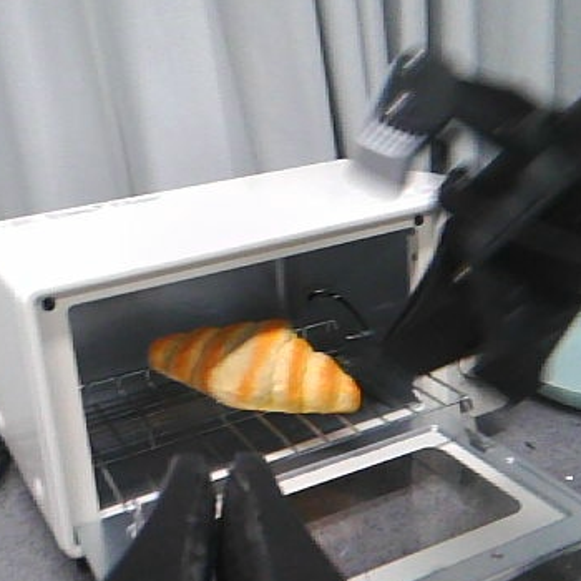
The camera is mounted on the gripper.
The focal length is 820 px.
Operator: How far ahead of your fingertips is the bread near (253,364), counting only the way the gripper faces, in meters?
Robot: About 0.392 meters
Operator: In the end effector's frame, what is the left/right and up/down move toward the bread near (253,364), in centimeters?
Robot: Right by 2.9 centimeters / down by 17.1 centimeters
